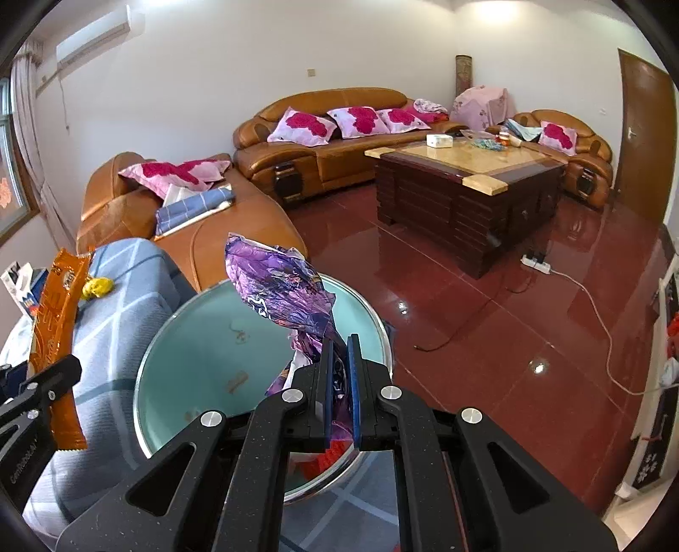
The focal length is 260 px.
**Ranking the spot at (x=418, y=60) and the spot at (x=141, y=402) by distance from the camera, which comes out farther?
(A) the spot at (x=141, y=402)
(B) the spot at (x=418, y=60)**
B

**I'd like to know which is nearer the camera: the spot at (x=549, y=291) or the spot at (x=334, y=212).
(A) the spot at (x=334, y=212)
(B) the spot at (x=549, y=291)**
B

**Depth-wise, the spot at (x=391, y=301) or the spot at (x=409, y=219): which comes first?
(A) the spot at (x=391, y=301)
(B) the spot at (x=409, y=219)**
A

**Camera distance of the spot at (x=292, y=97)?
(A) 3.4 ft
(B) 26.0 ft
(C) 13.2 ft
(D) 6.7 ft**
D

